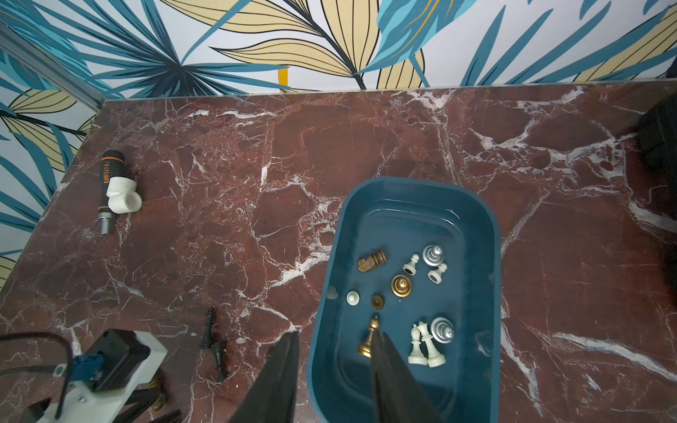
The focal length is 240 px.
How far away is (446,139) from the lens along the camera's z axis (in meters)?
0.357

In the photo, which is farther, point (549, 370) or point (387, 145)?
point (387, 145)

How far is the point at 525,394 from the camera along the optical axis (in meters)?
0.245

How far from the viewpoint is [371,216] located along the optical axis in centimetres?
33.4

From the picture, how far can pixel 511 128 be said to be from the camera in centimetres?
34.3

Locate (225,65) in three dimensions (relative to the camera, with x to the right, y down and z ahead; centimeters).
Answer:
(-20.1, -25.0, 44.7)

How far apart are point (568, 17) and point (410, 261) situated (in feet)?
1.152

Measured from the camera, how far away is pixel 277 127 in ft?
1.411

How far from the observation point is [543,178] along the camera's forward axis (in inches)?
12.25

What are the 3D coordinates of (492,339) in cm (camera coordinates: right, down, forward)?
(14.4, 11.0, 21.3)

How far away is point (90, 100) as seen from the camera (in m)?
0.579

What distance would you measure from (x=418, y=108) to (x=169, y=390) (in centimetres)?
52.2

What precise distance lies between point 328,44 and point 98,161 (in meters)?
0.521

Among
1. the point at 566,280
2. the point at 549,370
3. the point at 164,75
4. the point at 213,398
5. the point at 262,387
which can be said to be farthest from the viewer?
the point at 164,75

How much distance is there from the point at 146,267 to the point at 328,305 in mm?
321

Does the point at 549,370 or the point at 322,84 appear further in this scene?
the point at 322,84

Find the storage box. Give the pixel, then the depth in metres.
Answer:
[421, 183], 0.272 metres

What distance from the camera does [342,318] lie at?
30.0 cm
